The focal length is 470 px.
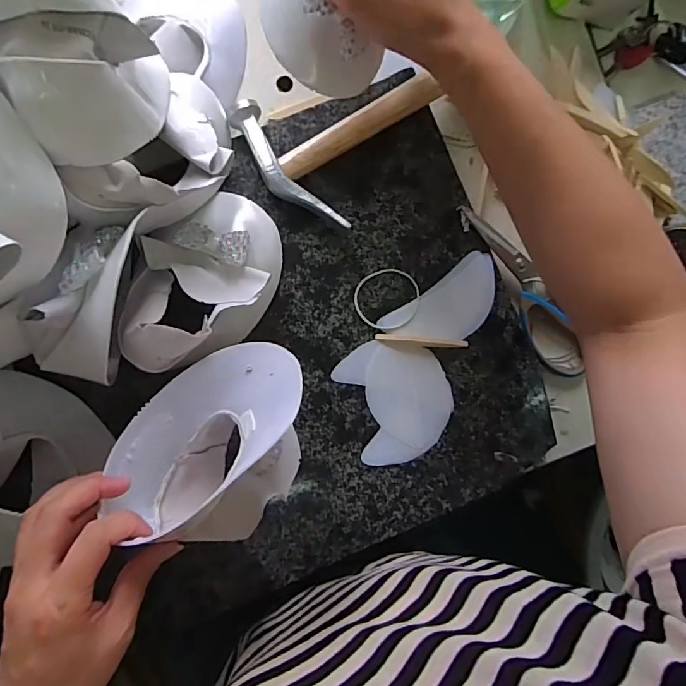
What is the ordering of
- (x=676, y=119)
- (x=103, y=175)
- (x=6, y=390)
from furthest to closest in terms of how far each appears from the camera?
(x=676, y=119)
(x=6, y=390)
(x=103, y=175)

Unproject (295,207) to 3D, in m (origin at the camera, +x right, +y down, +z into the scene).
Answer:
(-0.042, -0.121, 0.415)

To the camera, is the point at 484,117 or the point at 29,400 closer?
the point at 484,117

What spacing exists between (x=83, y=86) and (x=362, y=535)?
0.389 metres

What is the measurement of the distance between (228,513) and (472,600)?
163mm

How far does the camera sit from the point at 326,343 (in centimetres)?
41.6

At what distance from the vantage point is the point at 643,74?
0.467m

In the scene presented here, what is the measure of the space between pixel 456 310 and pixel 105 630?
0.344m

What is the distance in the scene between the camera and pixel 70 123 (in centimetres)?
27.1

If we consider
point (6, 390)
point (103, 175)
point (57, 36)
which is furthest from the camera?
point (6, 390)

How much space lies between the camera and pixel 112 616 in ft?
0.921

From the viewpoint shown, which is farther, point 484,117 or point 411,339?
point 411,339

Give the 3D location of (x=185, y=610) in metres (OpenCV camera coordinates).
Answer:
(-0.134, 0.228, 0.396)

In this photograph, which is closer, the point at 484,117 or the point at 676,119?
the point at 484,117

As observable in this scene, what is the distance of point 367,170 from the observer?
0.421 metres

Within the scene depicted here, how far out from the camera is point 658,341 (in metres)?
0.267

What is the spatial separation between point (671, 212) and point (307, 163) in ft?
1.088

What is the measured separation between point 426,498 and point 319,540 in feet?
0.335

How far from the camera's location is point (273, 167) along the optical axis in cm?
39.2

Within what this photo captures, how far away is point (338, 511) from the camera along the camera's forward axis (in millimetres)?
415

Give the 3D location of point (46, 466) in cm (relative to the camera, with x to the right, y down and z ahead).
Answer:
(-25.6, 10.6, 40.1)

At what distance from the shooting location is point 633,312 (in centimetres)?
27.7

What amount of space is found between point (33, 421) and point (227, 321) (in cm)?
17.6
